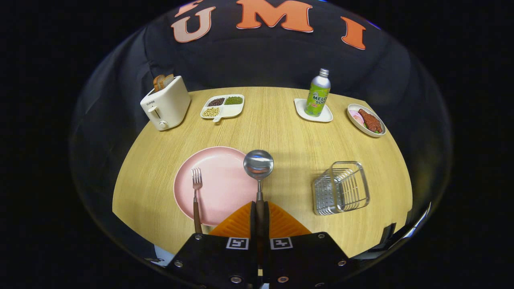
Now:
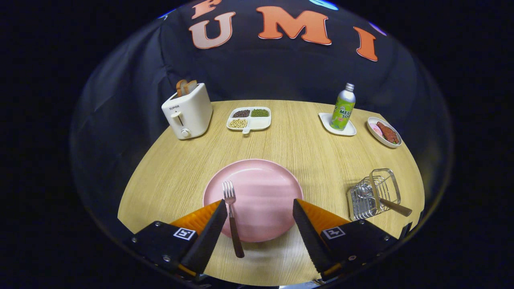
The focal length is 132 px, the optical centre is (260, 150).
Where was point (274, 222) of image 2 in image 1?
[235, 207]
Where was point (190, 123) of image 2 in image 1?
[166, 115]
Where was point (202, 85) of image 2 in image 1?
[178, 78]
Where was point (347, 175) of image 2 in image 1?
[316, 164]
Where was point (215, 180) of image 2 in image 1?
[184, 167]
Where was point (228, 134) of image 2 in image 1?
[202, 123]
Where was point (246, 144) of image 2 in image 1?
[217, 132]
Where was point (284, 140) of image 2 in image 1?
[254, 127]
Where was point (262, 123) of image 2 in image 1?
[234, 111]
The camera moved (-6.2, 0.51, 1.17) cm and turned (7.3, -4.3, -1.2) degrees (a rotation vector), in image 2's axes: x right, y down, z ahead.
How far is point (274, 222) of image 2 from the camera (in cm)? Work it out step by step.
In image 1: (235, 207)
Lens distortion: too large to triangulate
Estimated depth: about 21.3 cm
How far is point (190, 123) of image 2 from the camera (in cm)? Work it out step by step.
In image 1: (166, 115)
Lens distortion: too large to triangulate
Estimated depth: about 36.8 cm
